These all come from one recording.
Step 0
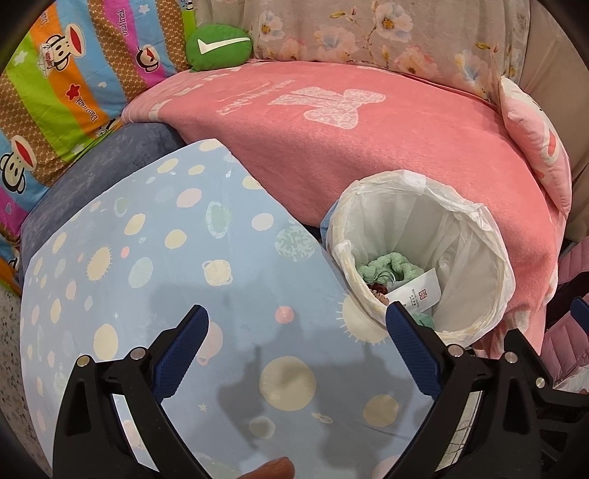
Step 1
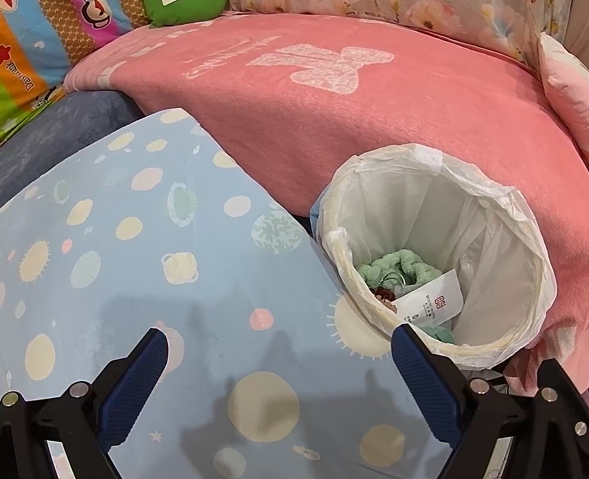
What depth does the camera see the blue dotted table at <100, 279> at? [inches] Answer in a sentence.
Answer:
I'd estimate 9.5 inches.
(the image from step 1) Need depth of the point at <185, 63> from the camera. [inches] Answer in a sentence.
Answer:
It's about 19.3 inches away.
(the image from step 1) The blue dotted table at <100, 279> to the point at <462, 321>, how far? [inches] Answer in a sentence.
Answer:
It comes to 17.9 inches.
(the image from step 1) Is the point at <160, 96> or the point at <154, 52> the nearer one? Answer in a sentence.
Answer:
The point at <160, 96> is nearer.
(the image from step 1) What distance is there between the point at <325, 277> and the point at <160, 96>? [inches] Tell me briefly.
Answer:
roughly 20.8 inches
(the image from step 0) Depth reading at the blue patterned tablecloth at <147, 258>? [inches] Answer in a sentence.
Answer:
The depth is 10.5 inches.
